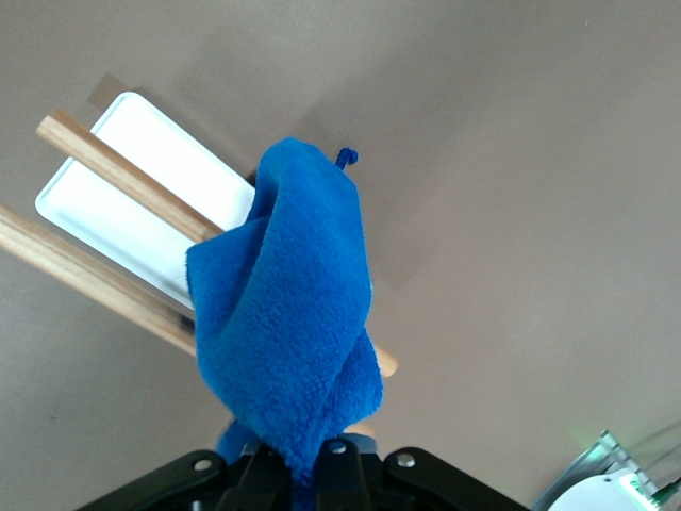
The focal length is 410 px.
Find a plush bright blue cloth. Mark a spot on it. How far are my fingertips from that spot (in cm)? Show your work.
Where the fingertips would meet: at (317, 416), depth ~ 16.4 cm
Plush bright blue cloth: at (280, 286), depth ~ 15.2 cm
Ahead = object depth - fingertip depth = 15.2 - 16.4 = -1.2 cm
Right of the fingertips ~ -1.3 cm
Down from the fingertips ~ -5.2 cm
Distance = sqrt(ahead**2 + right**2 + down**2) = sqrt((-1.2)**2 + (-1.3)**2 + (-5.2)**2) = 5.5 cm
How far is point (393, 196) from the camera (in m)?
0.351
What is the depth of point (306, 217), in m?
0.173
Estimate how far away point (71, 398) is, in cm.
32.5
